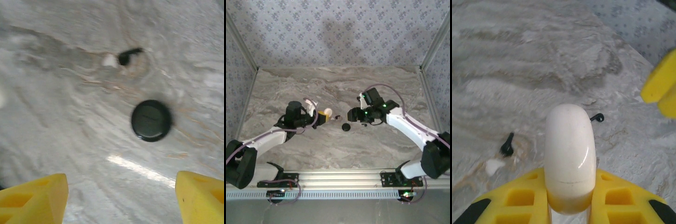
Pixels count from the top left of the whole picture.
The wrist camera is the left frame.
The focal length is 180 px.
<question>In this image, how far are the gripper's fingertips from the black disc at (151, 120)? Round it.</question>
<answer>Estimated at 0.12 m.</answer>
